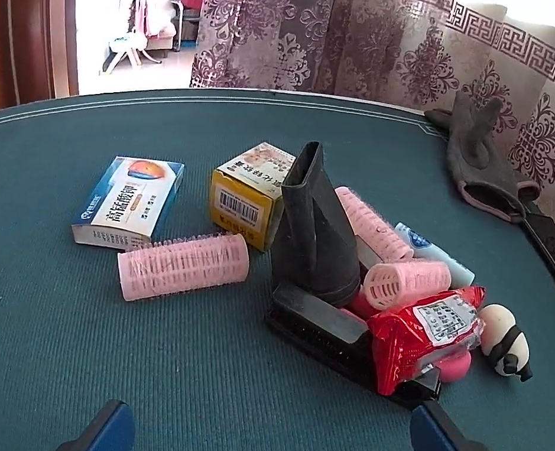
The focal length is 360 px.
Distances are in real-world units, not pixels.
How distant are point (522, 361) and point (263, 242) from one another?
18.3 centimetres

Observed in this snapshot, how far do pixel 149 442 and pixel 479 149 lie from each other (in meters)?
0.421

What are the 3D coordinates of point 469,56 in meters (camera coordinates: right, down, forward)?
(0.316, -0.303, 0.509)

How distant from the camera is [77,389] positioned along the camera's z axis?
0.474 feet

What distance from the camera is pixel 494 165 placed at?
0.363 metres

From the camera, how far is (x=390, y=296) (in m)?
0.181

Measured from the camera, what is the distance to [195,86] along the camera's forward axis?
1.832ft

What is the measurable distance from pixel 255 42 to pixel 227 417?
1.426 feet

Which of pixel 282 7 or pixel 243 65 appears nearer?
pixel 282 7

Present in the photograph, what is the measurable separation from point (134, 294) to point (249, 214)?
0.082m

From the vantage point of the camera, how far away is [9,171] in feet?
0.855

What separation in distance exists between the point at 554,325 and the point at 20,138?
533 mm

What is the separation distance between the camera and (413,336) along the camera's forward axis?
0.139 m

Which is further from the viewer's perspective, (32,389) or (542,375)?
(542,375)

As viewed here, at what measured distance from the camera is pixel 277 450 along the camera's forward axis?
0.465 feet

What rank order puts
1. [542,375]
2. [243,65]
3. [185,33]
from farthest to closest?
[185,33], [243,65], [542,375]

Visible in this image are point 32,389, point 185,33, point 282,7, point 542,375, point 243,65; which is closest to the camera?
point 32,389

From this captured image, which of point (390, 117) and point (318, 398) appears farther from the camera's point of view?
point (390, 117)

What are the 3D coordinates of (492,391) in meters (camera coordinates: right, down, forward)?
(0.137, 0.097, 0.182)

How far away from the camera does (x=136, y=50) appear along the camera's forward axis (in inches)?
118.93

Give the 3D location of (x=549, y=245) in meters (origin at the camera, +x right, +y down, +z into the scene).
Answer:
(0.292, 0.005, 0.313)

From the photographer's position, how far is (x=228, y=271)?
195mm

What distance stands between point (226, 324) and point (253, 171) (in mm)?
94
